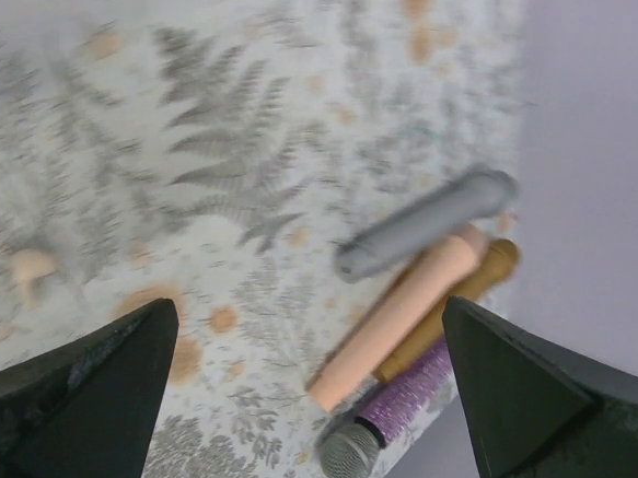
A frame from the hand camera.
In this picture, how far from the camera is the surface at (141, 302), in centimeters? 27.7
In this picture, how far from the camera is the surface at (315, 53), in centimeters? 32.0
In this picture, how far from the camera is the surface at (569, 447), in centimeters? 7.6
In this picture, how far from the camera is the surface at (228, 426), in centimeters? 35.4
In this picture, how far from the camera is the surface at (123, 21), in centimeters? 23.0
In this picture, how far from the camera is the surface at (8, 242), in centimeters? 21.9
